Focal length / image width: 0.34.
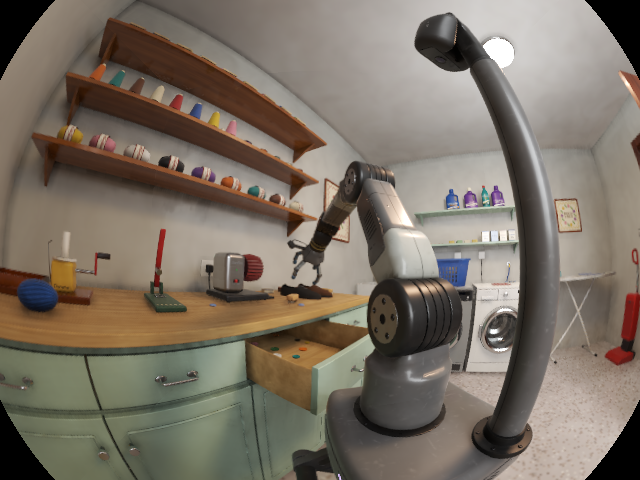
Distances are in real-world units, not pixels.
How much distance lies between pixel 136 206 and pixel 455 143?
2.92 m

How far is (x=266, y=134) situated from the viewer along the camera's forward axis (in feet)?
4.38

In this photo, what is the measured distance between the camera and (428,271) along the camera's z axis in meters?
0.26

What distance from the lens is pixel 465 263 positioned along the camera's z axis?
68.06 inches

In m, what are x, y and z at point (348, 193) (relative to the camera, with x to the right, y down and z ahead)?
(0.057, -0.093, 0.423)

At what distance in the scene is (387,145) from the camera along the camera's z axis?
2.33m

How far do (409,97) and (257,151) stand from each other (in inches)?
56.14

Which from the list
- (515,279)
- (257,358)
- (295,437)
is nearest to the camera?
(257,358)

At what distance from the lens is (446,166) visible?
233.2 cm

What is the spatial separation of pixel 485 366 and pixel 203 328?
2268mm

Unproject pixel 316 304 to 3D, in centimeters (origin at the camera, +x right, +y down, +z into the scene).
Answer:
(-1.5, 27.3, 88.4)

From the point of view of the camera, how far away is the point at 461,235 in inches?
85.11

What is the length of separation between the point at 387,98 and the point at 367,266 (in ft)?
6.23

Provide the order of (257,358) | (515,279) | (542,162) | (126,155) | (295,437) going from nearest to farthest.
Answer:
(542,162), (257,358), (126,155), (295,437), (515,279)

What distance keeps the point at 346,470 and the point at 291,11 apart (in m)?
1.76

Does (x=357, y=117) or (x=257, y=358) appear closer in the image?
(x=257, y=358)

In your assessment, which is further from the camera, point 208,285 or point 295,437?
point 208,285

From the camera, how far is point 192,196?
925 millimetres

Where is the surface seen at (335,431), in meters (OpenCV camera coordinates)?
(0.020, 0.253, 0.205)

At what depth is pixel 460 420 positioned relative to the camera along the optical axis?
179 millimetres

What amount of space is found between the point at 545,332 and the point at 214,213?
1.22 metres

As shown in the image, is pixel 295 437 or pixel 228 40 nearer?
pixel 295 437

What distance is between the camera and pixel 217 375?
16.82 inches
